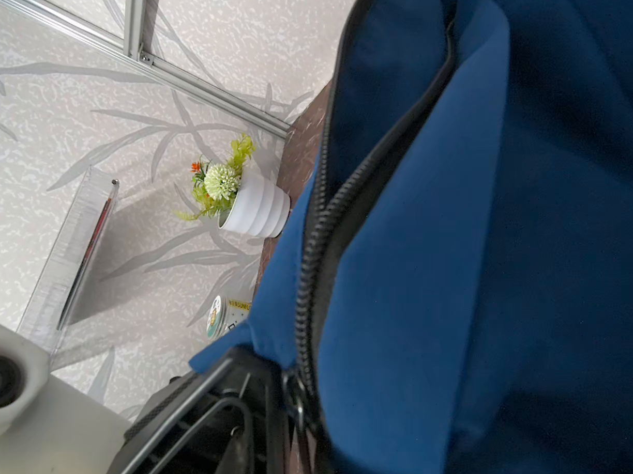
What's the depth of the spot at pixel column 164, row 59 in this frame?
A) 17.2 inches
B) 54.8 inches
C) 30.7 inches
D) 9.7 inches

C

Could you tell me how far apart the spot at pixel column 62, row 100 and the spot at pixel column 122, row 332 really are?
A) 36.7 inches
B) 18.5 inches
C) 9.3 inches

B

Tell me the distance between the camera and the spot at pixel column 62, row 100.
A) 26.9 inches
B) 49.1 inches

A

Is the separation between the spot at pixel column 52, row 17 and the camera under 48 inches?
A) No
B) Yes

B

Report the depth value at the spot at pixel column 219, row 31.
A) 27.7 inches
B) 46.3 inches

A

